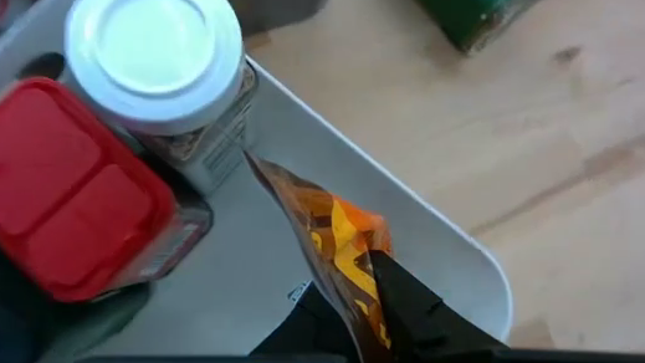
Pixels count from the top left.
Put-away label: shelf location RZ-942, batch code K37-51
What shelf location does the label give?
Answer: The label gives shelf location RZ-942.
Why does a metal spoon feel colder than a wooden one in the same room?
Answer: Metal conducts heat away from your hand faster than wood does.
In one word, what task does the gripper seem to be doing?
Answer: Packing
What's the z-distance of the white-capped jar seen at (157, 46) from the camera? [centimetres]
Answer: 10.4 cm.
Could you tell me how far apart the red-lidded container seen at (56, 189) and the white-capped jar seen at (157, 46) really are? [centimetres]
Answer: 5.6 cm.
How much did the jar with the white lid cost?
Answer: Can't tell from the photo.
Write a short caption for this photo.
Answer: A gripper holds a colourful packet over a white bin with lidded containers in it, on a wooden surface.
